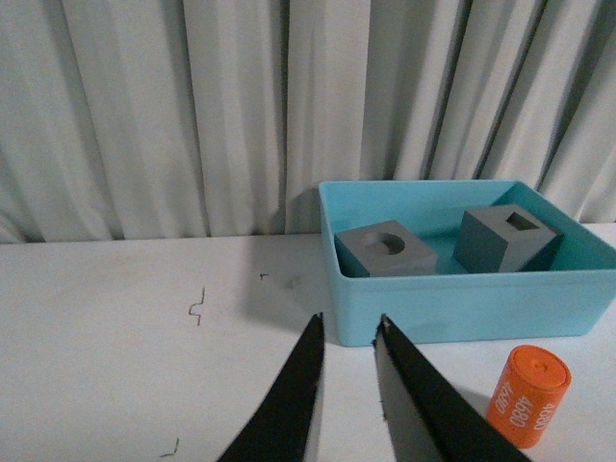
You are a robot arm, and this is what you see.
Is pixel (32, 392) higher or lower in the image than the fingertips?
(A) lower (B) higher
A

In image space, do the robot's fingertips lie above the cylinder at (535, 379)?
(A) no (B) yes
B

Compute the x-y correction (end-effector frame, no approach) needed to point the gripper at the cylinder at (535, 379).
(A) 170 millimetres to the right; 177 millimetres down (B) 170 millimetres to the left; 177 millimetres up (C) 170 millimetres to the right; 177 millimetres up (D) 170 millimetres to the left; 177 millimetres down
A

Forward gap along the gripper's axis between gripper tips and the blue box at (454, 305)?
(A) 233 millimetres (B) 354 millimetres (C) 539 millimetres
A

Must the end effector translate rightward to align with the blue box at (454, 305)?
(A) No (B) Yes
B

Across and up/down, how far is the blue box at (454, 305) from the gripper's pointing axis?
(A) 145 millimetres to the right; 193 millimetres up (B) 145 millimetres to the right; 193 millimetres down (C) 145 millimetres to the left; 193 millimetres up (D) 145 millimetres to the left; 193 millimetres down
B

